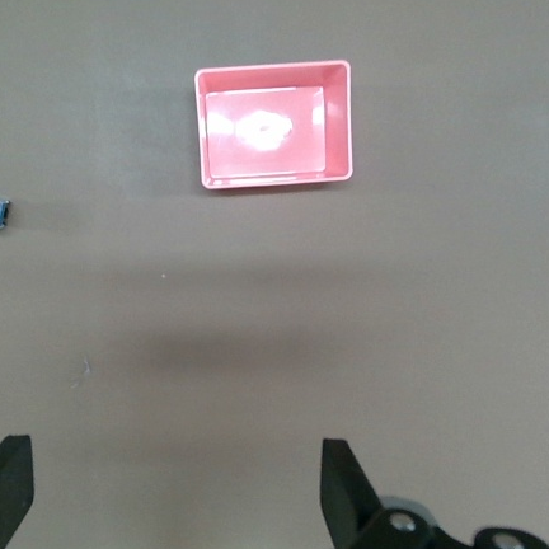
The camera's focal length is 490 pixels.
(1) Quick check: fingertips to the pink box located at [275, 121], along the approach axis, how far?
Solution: 38.3 centimetres from the fingertips.
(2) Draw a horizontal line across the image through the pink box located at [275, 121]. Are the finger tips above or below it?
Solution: The finger tips appear below the pink box located at [275, 121] in the image.
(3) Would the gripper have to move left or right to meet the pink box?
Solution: Right, no doubt.
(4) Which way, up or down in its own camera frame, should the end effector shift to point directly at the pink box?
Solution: Up, in the image.
